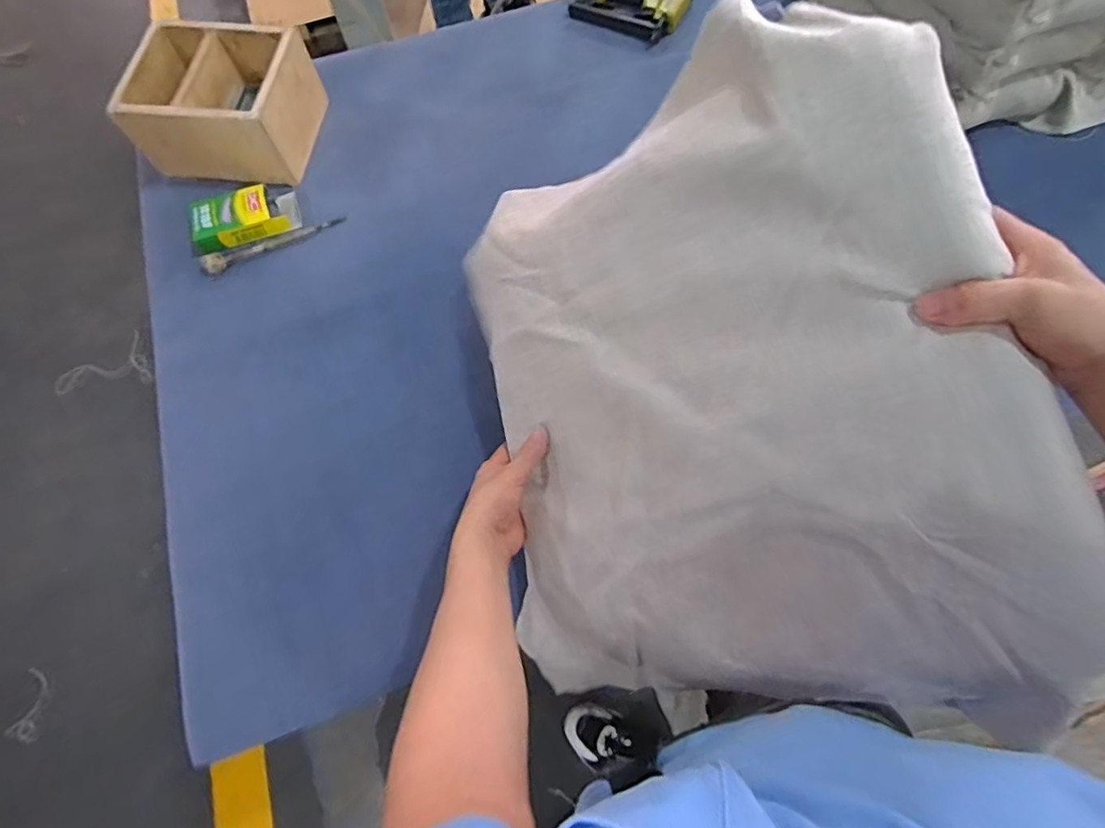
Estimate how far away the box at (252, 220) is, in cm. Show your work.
Edges: (190, 231), (298, 201)
Real size across the view ≈ 16.5 cm
Size in pixels = √((298 - 190)² + (231 - 201)²) = 112 px
Focal length ≈ 590 px
Depth = focal length × real size / size in pixels = 590 × 16.5 / 112 = 86.9 cm
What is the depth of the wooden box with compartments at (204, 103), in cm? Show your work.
Edges: (107, 106), (328, 106)
Real size across the view ≈ 33.1 cm
Size in pixels = 328 - 107 = 221 px
Depth = focal length × real size / size in pixels = 590 × 33.1 / 221 = 88.4 cm
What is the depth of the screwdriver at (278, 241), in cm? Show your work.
Edges: (198, 263), (345, 220)
Real size across the view ≈ 22.8 cm
Size in pixels = √((345 - 198)² + (263 - 220)²) = 153 px
Depth = focal length × real size / size in pixels = 590 × 22.8 / 153 = 87.9 cm
